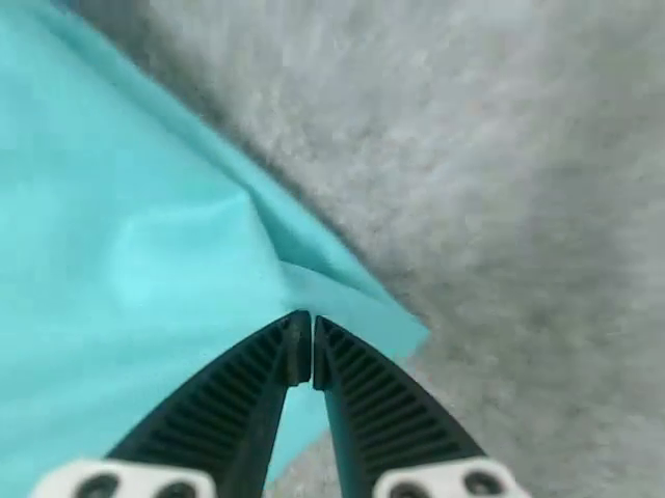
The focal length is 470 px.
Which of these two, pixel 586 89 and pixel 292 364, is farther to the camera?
pixel 586 89

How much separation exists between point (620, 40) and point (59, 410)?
0.704 ft

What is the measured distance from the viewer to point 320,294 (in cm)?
15.0

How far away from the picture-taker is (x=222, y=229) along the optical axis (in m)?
0.146

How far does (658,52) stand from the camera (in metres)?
0.151

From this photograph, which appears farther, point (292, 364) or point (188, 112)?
point (188, 112)

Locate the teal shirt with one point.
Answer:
(125, 259)

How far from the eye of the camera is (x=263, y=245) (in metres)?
0.146

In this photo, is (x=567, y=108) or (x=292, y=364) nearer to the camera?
(x=292, y=364)

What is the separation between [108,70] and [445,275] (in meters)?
0.123

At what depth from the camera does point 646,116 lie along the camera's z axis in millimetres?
156

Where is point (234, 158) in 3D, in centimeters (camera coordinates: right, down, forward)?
(-2.9, -2.7, 14.5)

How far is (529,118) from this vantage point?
0.153 metres

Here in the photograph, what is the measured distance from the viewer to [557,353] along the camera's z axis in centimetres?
17.4

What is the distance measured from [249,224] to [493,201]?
8.1cm

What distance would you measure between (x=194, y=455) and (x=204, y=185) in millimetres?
84

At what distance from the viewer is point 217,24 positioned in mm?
142

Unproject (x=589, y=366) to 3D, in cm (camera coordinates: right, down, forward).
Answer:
(9.7, 4.5, 17.7)
